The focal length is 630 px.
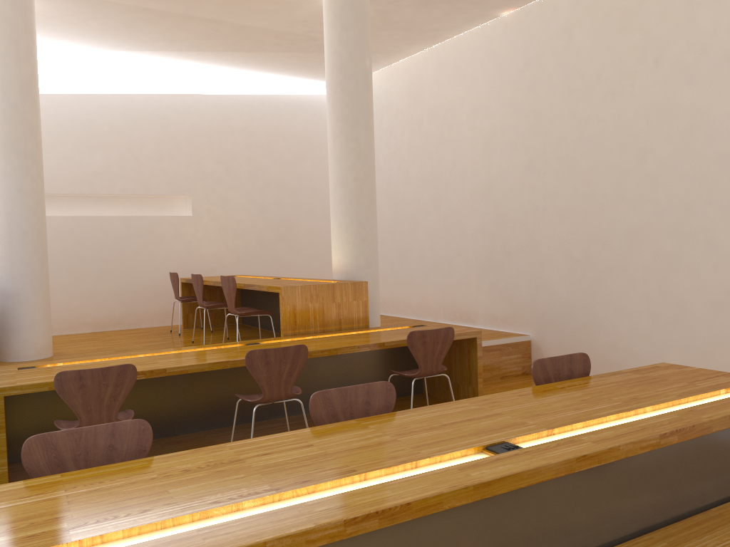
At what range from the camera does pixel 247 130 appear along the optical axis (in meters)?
8.44

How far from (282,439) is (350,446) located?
0.25 metres

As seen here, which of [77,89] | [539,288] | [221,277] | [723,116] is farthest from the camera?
[77,89]

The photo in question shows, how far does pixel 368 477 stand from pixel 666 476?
1.05m

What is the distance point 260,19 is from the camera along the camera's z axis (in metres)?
6.32

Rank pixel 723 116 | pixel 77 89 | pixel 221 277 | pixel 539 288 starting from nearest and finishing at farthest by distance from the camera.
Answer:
pixel 723 116, pixel 221 277, pixel 539 288, pixel 77 89

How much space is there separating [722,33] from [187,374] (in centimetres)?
437

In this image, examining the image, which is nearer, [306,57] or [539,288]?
[539,288]

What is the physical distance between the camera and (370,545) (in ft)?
5.05

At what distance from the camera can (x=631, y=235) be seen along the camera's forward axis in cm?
503

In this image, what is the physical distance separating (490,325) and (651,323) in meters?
1.88

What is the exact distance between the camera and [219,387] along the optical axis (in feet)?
14.8

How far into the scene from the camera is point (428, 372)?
4271mm

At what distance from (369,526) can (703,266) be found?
391cm

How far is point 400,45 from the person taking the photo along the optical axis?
7.14 meters

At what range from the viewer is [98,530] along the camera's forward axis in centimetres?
147

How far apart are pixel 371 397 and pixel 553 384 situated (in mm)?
869

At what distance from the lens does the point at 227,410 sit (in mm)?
4545

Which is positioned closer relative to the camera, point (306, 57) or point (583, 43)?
point (583, 43)

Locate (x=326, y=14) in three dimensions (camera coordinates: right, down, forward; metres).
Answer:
(-0.34, -2.31, 5.63)

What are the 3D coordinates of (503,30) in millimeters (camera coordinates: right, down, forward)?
(1356, -2375, 6184)

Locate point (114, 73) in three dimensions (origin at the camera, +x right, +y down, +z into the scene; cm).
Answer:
(-306, -244, 771)
